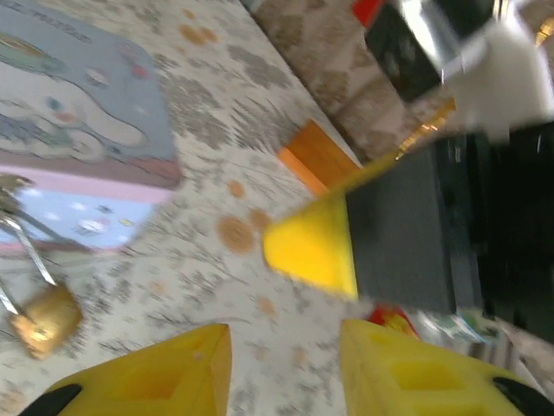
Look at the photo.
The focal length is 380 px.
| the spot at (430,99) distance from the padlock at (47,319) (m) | 0.589 |
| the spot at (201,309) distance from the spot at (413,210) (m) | 0.188 |
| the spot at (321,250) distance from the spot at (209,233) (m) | 0.200 |
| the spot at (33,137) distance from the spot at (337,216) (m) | 0.145 |
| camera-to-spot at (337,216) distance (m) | 0.124 |
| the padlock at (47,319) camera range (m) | 0.186 |
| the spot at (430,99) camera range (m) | 0.596 |
